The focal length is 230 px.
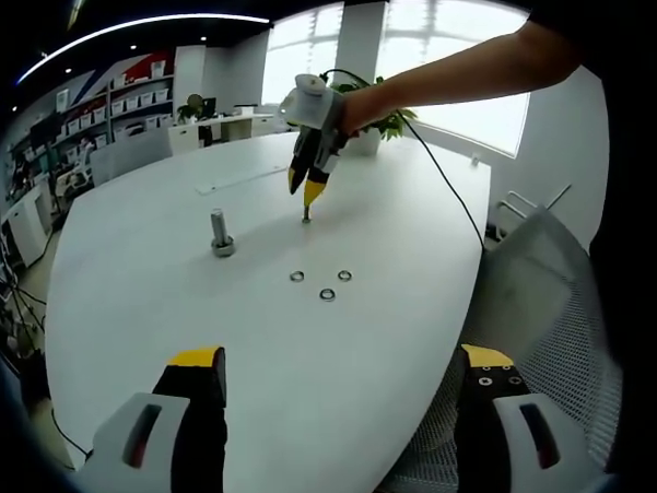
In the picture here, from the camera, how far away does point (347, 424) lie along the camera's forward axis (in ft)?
0.485

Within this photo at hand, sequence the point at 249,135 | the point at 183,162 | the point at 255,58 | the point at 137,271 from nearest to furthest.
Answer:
the point at 137,271 < the point at 183,162 < the point at 249,135 < the point at 255,58

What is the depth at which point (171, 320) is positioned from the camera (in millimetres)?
208

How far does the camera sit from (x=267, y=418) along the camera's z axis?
0.481ft

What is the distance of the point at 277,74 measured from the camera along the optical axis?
9.834 feet

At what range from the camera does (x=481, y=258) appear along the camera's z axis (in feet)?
1.215

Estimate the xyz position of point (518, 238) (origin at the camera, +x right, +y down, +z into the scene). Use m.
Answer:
(0.322, -0.015, 0.296)

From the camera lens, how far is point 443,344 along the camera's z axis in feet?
0.713

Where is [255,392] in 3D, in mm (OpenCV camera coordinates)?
(-64, 126, 164)

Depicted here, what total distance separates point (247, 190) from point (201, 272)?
0.953 ft

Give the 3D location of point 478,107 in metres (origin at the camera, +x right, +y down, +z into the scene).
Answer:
(1.448, -1.370, 1.607)

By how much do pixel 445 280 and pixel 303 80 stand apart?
1.107 feet

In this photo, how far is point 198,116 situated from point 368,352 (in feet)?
10.843

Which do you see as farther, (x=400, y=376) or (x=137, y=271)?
(x=137, y=271)

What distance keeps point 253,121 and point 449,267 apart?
10.382 feet

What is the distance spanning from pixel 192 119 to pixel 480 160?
130.46 inches

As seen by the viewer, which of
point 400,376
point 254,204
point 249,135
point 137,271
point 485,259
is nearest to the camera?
point 400,376

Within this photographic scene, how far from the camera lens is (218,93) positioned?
12.056 ft

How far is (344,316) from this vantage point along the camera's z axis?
247 millimetres

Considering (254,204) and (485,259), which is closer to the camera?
(485,259)

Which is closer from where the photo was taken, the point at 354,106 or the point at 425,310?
the point at 425,310

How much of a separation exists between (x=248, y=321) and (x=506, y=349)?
29.4 centimetres

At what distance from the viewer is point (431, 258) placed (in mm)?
352
